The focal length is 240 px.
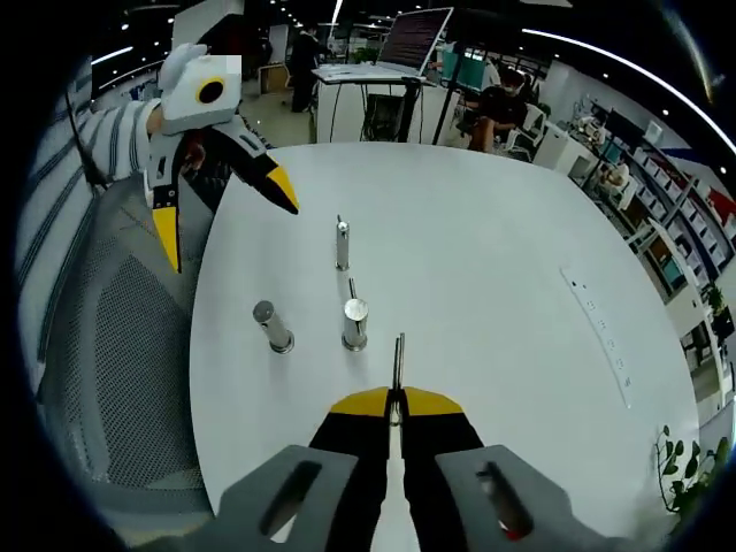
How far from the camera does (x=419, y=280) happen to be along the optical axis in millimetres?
297

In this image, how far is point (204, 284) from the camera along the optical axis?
24.6 centimetres

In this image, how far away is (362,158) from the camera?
18.45 inches

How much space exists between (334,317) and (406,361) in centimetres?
8.7

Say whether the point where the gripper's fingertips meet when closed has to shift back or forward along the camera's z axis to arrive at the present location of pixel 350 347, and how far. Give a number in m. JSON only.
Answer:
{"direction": "forward", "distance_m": 0.106}

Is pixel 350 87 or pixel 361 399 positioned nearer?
pixel 361 399

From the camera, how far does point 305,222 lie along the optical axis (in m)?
0.331

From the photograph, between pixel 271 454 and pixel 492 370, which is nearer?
pixel 271 454

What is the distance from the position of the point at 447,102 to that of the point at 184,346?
1.972 meters

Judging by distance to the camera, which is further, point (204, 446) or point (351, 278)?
point (351, 278)

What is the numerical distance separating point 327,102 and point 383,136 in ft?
2.477

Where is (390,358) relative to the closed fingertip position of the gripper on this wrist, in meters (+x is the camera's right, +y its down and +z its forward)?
(0.004, 0.014, 0.108)

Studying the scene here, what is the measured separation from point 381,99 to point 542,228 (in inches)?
84.46

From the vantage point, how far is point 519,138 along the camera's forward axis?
253.3 centimetres

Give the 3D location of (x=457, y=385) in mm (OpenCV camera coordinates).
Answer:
(75, 106, 224)

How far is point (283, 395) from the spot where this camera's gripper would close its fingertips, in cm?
12.6

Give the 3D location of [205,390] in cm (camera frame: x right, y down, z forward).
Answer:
(-17.7, 10.9, 17.7)

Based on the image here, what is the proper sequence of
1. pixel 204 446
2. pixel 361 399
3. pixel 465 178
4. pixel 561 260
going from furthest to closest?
1. pixel 465 178
2. pixel 561 260
3. pixel 204 446
4. pixel 361 399

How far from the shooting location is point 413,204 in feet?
1.281

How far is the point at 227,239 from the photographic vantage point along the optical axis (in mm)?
292

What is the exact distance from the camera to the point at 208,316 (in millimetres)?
224

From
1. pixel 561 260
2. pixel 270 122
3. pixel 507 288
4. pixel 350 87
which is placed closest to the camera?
pixel 507 288

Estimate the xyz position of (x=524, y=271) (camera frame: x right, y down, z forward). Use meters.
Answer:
(0.224, -0.015, 0.338)

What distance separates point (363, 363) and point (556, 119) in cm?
600.8

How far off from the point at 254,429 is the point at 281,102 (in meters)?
4.670

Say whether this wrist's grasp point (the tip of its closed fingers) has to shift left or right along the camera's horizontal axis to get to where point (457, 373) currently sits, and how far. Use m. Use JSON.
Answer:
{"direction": "right", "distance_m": 0.073}

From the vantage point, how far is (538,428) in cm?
19.7
